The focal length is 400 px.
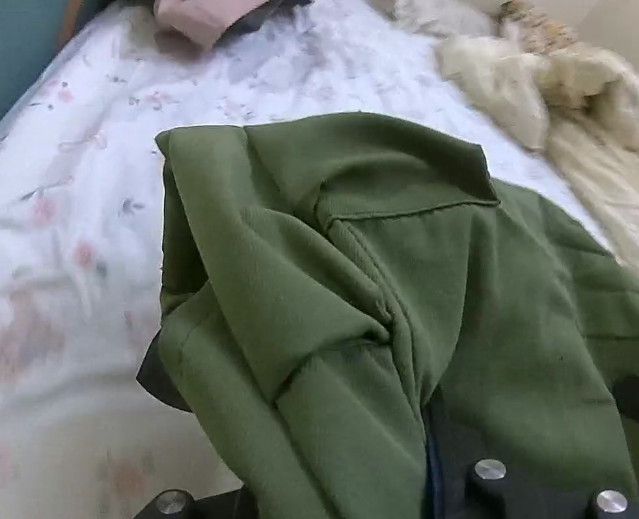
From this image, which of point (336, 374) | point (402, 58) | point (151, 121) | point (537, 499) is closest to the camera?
point (537, 499)

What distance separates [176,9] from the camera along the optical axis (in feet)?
1.299

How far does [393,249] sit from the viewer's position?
0.374ft

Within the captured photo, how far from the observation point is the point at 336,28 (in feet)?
2.305

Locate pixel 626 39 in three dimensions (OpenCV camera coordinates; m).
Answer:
(1.047, -0.841, 0.962)

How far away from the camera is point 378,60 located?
0.658 metres

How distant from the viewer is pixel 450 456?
0.258 ft

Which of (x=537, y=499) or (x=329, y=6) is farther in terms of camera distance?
(x=329, y=6)

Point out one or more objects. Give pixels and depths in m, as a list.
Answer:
- pink cloth [217, 4]: 0.420 m
- bed [61, 239]: 0.242 m
- green pants [360, 278]: 0.097 m
- cream blanket [634, 147]: 0.626 m

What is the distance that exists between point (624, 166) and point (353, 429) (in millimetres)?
834

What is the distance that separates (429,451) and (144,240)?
25.5 cm

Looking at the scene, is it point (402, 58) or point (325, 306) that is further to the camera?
point (402, 58)

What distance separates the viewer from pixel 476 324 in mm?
123

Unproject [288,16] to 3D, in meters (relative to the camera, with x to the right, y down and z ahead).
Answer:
(-0.077, -0.461, 0.663)

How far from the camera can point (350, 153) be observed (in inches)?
5.01

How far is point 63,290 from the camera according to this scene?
0.226 metres

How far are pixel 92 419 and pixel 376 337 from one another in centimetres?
19.1

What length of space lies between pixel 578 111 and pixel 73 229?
893 millimetres
